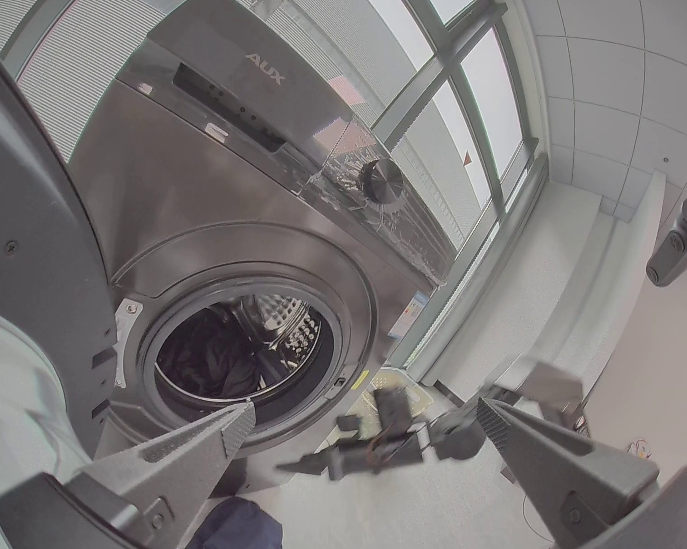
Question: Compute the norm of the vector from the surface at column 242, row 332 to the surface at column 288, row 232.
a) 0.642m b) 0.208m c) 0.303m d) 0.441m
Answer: d) 0.441m

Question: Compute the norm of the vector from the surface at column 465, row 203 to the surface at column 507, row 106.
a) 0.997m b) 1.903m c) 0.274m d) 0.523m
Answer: a) 0.997m

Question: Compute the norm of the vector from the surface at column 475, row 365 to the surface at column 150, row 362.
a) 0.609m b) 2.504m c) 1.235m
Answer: b) 2.504m

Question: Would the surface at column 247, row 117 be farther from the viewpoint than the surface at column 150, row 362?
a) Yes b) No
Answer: b) No

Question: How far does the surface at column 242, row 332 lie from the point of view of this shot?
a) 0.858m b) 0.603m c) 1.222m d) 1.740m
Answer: b) 0.603m

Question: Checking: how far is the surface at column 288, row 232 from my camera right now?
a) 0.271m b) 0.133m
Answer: a) 0.271m

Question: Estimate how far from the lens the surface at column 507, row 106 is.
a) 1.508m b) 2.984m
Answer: a) 1.508m

